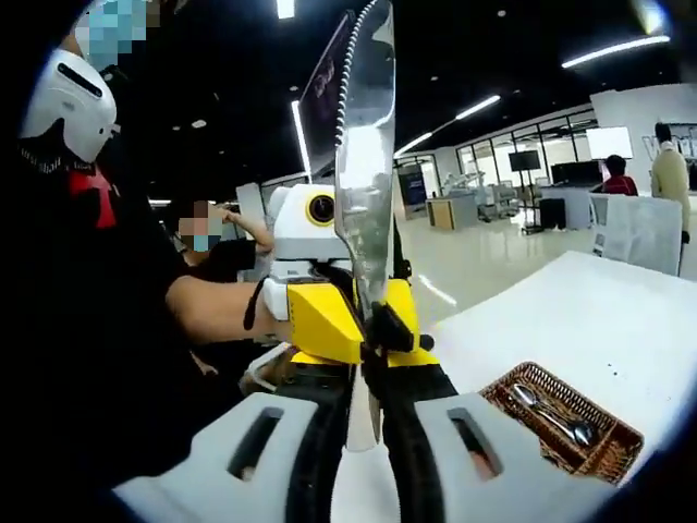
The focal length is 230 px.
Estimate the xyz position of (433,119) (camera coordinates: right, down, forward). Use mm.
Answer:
(1698, -2864, 4603)

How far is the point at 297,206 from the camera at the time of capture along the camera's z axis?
0.590 ft

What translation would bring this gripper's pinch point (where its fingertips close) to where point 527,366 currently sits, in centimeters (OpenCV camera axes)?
(30.3, 17.7, 17.5)

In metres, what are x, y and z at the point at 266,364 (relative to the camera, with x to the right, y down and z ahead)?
(-0.339, 0.437, 0.699)

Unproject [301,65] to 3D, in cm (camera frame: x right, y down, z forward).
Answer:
(-70.8, -211.6, 209.1)

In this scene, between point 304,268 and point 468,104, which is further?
point 468,104

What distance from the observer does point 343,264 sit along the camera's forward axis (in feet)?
0.604

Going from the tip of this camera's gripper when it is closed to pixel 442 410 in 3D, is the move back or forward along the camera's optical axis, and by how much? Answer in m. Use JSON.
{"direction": "back", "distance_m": 0.074}

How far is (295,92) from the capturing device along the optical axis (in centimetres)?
261.1

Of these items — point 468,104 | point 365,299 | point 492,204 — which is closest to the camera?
point 365,299

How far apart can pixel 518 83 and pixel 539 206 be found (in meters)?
2.477

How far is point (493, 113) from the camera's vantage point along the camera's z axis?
435.4 cm

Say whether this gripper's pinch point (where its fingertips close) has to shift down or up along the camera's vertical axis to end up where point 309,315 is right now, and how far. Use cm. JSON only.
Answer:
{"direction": "up", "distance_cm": 2.6}

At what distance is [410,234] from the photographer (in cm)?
546.7

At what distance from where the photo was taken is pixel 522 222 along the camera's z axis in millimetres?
4019

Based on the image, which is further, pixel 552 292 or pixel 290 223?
pixel 552 292

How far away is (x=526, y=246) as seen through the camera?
297.9 cm

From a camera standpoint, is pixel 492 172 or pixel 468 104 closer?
pixel 468 104

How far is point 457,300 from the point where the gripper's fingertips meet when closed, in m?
2.387

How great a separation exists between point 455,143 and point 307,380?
7.047 metres

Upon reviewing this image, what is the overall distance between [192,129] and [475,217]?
5717 mm

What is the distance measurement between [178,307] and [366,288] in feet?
1.090

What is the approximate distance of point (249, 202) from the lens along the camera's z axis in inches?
193.44

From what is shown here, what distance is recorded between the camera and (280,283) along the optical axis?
0.452 ft

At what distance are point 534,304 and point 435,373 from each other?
2.275ft

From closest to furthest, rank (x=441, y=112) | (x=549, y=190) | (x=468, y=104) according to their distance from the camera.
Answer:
(x=549, y=190) < (x=468, y=104) < (x=441, y=112)

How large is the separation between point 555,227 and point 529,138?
8.660ft
